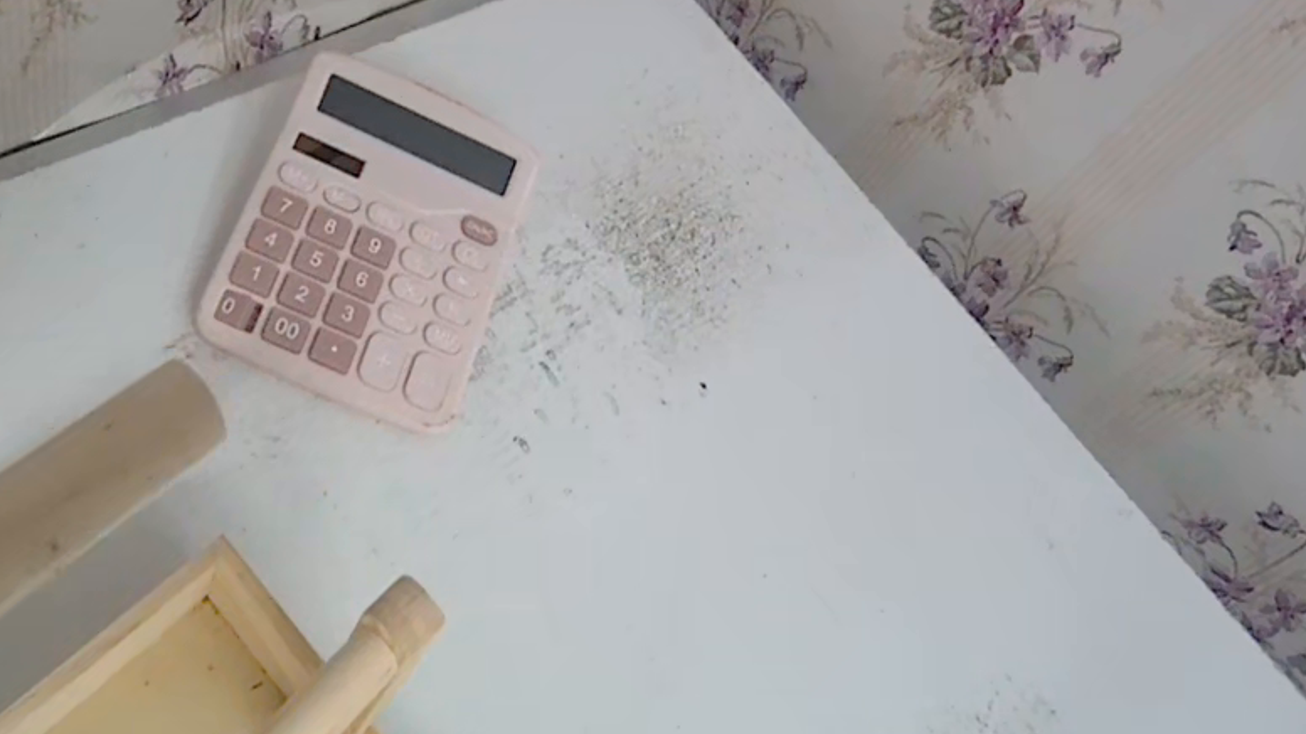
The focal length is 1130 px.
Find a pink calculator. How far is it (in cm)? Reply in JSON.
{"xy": [354, 285], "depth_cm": 50.3}
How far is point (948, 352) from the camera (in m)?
0.640
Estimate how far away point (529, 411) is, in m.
0.522
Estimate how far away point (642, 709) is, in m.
0.466
